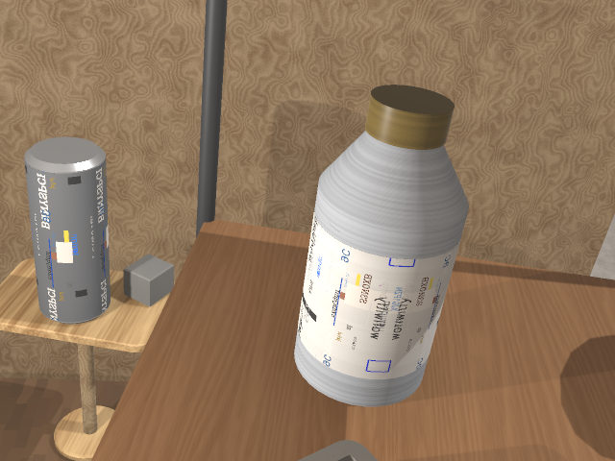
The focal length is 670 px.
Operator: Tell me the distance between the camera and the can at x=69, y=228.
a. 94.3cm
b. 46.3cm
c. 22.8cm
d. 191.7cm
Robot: b.
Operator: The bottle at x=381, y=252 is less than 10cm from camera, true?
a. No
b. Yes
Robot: a.
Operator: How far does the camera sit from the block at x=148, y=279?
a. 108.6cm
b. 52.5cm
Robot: b.
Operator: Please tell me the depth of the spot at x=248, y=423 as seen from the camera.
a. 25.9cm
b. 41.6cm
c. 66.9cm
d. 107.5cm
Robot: a.
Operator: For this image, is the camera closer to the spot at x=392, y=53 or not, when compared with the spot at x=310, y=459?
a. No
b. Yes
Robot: a.
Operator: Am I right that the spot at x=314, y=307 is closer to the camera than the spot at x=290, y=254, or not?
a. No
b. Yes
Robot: b.
